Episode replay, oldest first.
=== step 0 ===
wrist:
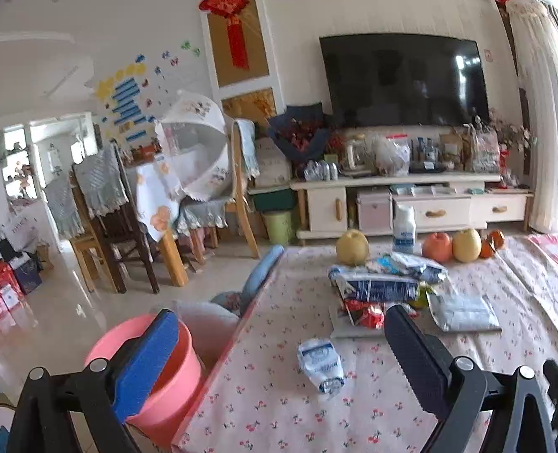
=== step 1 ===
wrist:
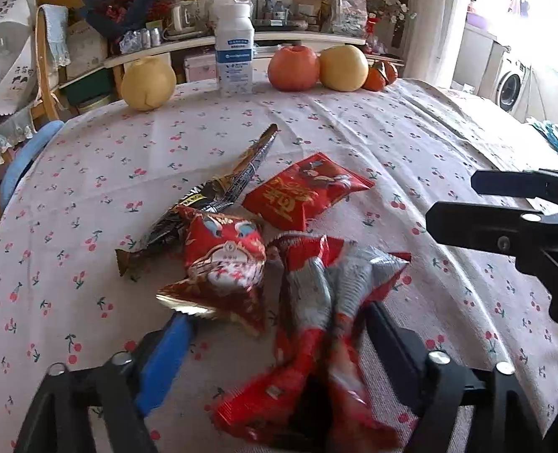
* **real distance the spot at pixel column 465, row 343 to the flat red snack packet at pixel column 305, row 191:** 5.2in.
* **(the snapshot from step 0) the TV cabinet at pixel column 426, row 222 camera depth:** 56.3in.
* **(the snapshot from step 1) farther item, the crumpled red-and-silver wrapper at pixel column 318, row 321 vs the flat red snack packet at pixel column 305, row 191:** The flat red snack packet.
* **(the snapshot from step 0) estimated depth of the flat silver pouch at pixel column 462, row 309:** 12.8in.
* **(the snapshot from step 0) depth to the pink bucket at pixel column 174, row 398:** 10.7in.
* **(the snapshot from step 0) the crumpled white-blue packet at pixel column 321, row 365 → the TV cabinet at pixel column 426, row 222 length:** 56.8in.
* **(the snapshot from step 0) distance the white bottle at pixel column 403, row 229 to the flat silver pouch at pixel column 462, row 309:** 9.0in.
